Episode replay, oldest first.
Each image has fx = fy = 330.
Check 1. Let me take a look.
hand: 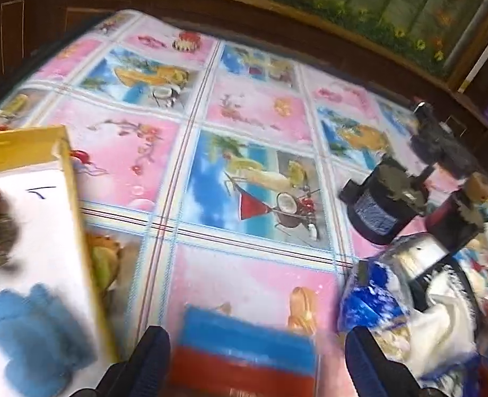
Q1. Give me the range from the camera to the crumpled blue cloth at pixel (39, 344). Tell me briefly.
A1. 12.0 centimetres, roughly.

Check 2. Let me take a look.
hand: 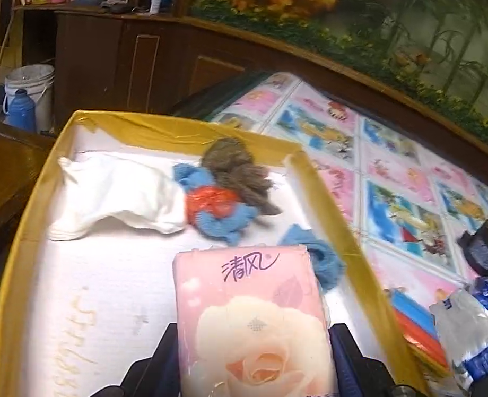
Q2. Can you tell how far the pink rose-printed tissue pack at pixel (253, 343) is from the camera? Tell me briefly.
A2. Close to 9.7 centimetres.

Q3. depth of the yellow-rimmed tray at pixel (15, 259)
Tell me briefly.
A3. 14.0 centimetres from the camera.

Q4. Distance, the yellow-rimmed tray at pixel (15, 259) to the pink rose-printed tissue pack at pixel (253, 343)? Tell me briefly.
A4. Around 13.4 centimetres.

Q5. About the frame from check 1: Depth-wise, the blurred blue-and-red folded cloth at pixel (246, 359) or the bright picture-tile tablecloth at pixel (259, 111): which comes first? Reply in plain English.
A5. The blurred blue-and-red folded cloth, by the look of it.

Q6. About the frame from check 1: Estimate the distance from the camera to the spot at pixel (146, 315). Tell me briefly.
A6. The camera is 18.6 centimetres from the spot at pixel (146, 315).

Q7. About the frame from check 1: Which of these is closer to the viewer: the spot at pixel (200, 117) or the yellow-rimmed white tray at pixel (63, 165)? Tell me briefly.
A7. the yellow-rimmed white tray at pixel (63, 165)

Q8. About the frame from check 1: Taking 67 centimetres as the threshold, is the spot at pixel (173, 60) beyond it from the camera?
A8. nope

